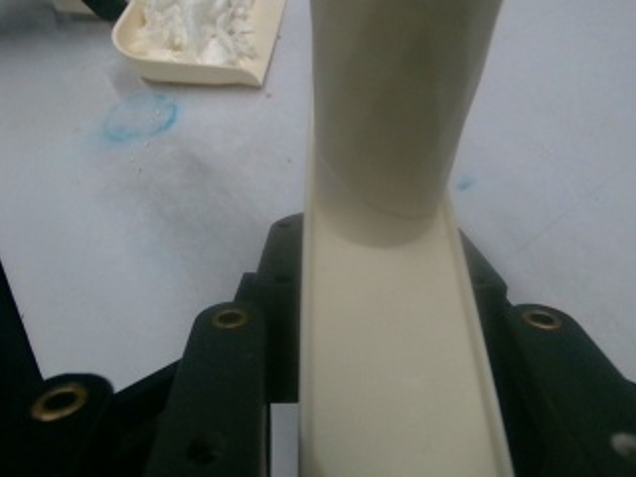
Work out how far the dustpan at (205,44) is from the camera's viewpoint. Report lengths in mm. Answer in JSON.
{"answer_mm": 292}
Find which of the point at (80,309) and the point at (603,112) lies farther from the camera. Answer in JSON.
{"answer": "point at (603,112)"}
Between the point at (245,60) and the point at (537,146), which is at greater depth? Answer in JSON.
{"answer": "point at (245,60)"}
